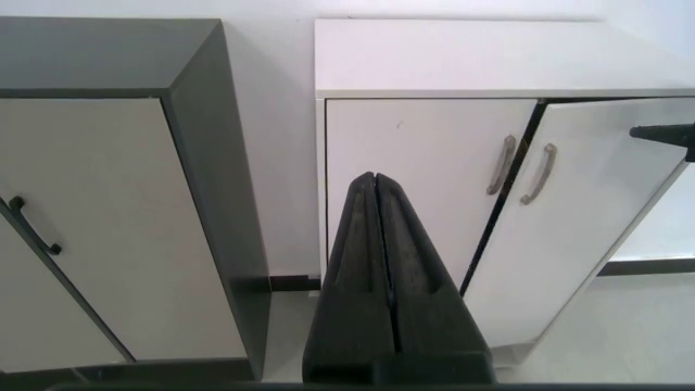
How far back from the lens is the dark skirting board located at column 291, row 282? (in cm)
Its depth is about 125 cm.
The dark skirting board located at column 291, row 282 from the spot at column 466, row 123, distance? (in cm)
Roughly 92 cm.
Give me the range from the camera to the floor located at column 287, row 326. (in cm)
The floor located at column 287, row 326 sits about 120 cm away.
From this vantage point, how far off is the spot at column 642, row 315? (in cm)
125 cm.
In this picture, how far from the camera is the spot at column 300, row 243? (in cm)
About 113 cm from the camera.
